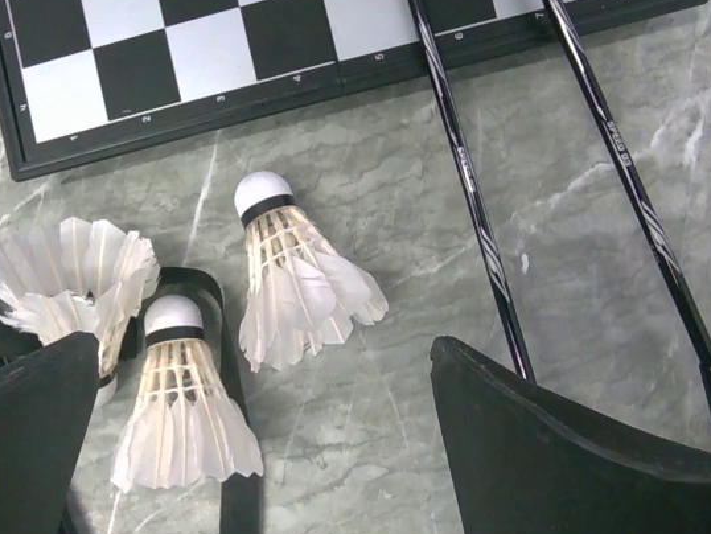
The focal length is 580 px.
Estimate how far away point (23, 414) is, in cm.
10.8
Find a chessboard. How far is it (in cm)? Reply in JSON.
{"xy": [149, 52], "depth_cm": 26.2}
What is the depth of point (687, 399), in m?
0.26
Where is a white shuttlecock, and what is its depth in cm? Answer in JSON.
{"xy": [188, 442], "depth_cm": 22.5}
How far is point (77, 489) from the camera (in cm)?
28.4
